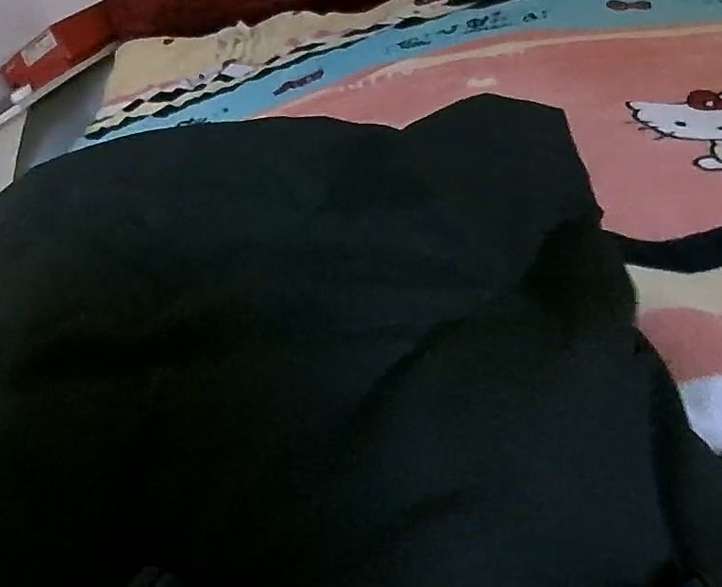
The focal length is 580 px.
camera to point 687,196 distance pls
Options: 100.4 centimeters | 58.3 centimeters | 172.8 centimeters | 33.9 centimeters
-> 33.9 centimeters
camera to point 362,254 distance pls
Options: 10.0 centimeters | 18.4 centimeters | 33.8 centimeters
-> 18.4 centimeters
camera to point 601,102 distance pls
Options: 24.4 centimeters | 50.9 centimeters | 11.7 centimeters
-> 50.9 centimeters
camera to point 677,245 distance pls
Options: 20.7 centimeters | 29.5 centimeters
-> 29.5 centimeters
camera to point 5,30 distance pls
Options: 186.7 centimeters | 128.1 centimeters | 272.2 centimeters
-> 128.1 centimeters
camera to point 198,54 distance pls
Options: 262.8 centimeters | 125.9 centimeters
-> 125.9 centimeters
